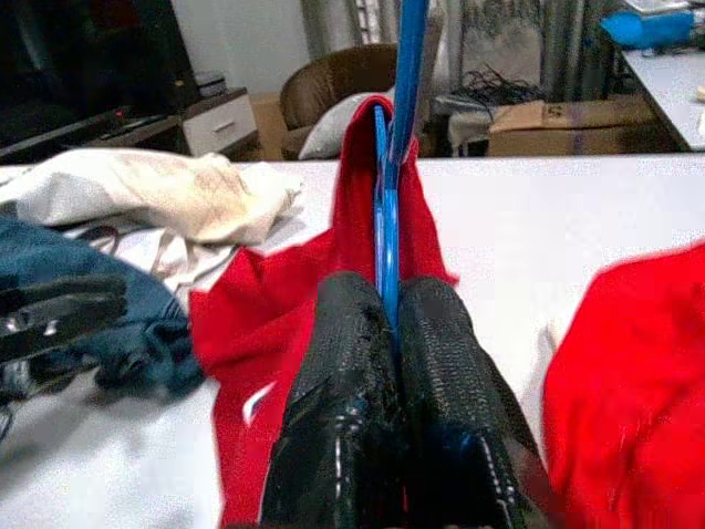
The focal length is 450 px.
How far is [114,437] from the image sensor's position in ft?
1.085

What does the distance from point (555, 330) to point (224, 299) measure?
0.273 meters

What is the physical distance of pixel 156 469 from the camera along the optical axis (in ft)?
0.990

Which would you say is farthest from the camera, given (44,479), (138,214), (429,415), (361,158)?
(138,214)

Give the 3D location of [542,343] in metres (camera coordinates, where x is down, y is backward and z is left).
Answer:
(0.062, -0.351, -0.149)

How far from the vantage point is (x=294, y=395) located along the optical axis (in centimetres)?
6.3

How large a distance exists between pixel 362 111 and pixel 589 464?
22.1cm

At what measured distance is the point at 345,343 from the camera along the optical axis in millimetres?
66

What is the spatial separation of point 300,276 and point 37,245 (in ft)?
0.802

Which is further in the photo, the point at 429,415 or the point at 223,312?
the point at 223,312

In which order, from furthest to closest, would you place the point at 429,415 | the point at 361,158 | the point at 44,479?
the point at 44,479 → the point at 361,158 → the point at 429,415

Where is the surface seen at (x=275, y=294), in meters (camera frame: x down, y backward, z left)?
(0.027, -0.395, 0.069)

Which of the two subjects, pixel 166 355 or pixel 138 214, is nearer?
pixel 166 355

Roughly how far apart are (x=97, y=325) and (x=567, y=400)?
0.949 feet

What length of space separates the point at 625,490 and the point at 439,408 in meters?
0.224

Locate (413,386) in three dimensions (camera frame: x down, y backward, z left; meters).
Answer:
(0.018, -0.066, -0.009)

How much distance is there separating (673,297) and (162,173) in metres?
0.553

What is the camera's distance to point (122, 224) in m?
0.524

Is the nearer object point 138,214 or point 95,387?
point 95,387

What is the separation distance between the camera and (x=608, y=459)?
9.28 inches

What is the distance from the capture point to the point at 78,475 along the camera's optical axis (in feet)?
1.009

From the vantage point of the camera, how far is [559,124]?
4.439 feet

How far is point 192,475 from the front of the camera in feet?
0.966
